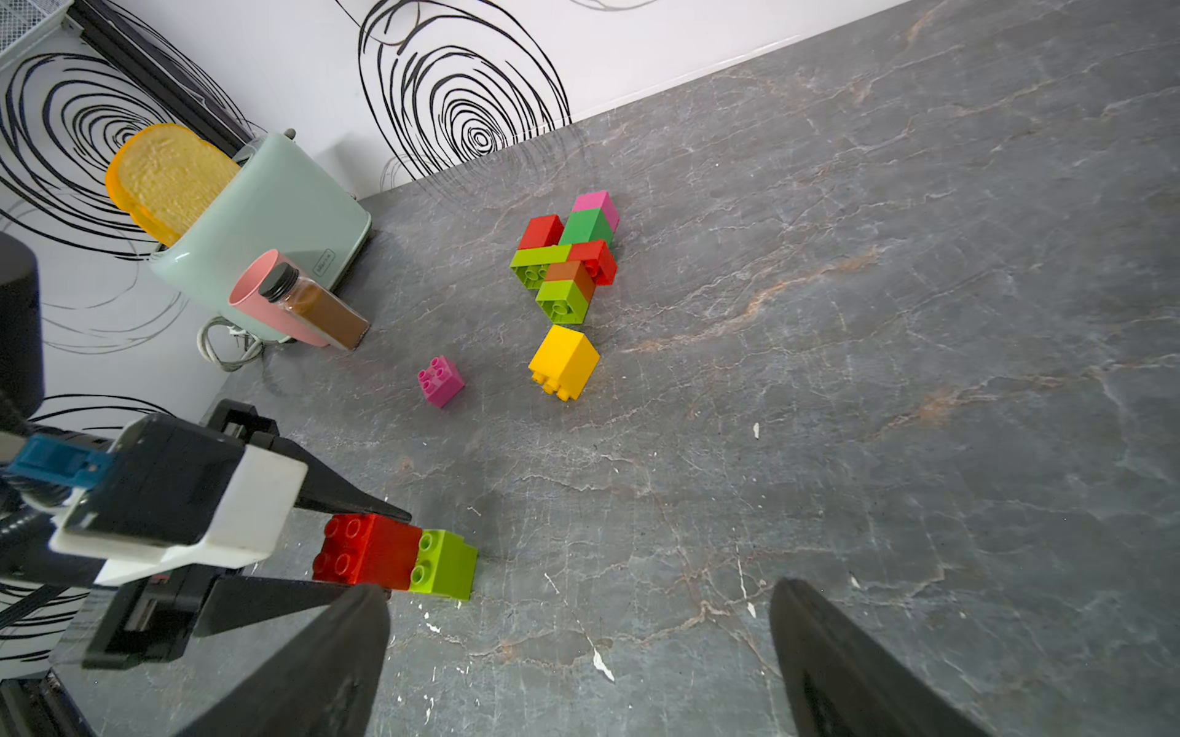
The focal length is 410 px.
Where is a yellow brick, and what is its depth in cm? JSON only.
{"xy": [563, 364], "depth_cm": 29.9}
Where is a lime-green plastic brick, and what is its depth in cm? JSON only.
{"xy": [444, 569], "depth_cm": 24.3}
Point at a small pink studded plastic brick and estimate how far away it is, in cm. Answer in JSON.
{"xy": [440, 379], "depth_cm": 37.2}
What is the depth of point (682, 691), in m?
0.20
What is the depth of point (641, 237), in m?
0.37
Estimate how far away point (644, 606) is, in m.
0.23
